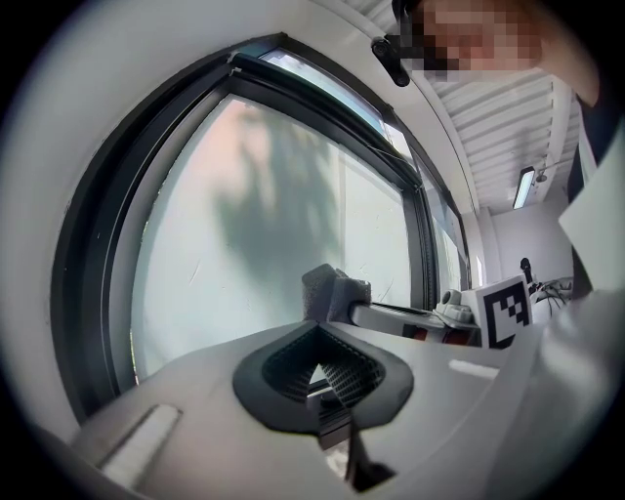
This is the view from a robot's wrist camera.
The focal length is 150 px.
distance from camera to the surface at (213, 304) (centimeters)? 20.4 centimeters.
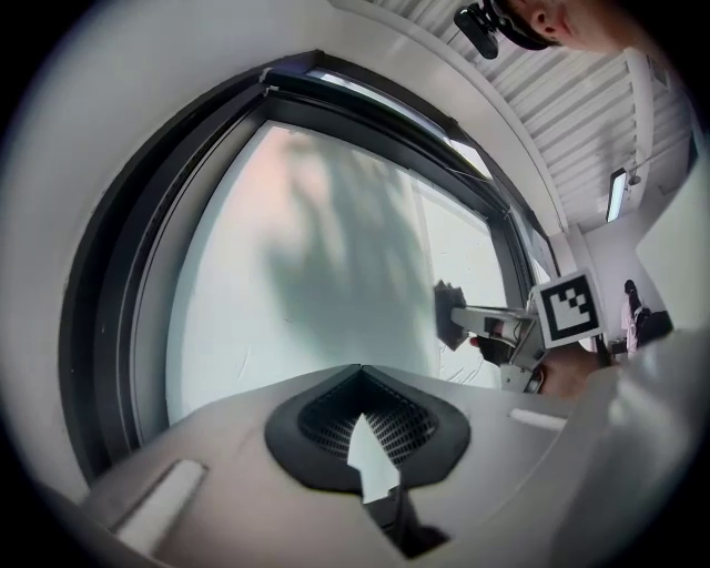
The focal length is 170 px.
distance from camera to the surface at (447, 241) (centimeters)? 38.8 centimeters.
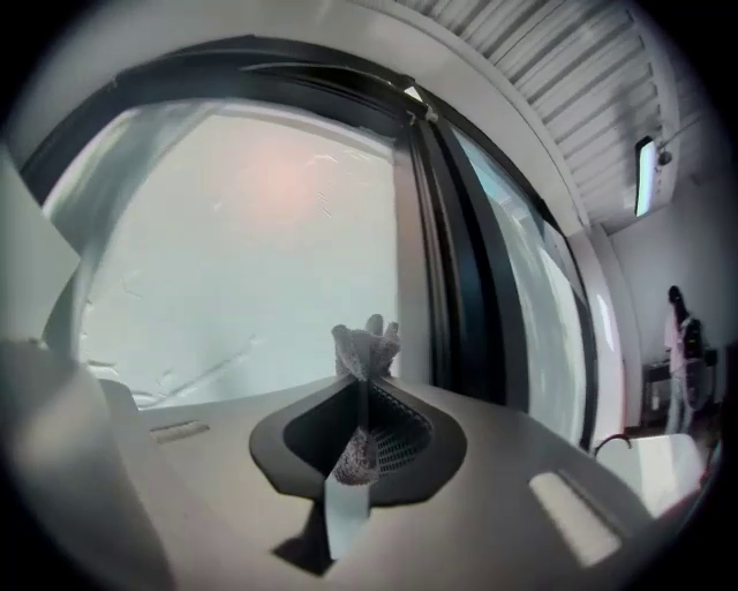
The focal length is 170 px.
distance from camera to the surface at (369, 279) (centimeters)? 20.9 centimeters.
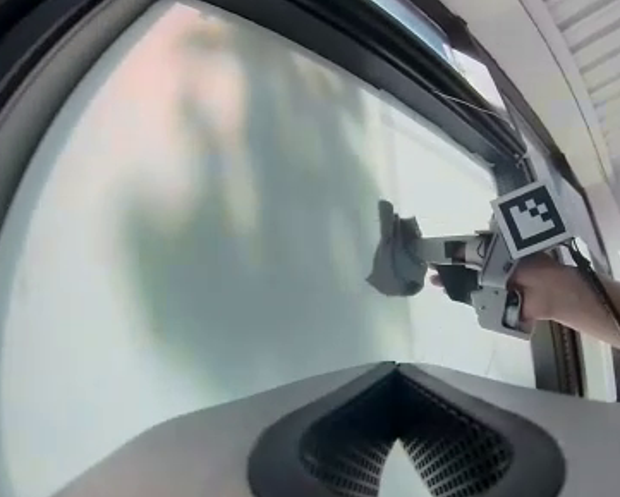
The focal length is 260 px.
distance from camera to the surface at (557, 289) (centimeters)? 17.9 centimeters.
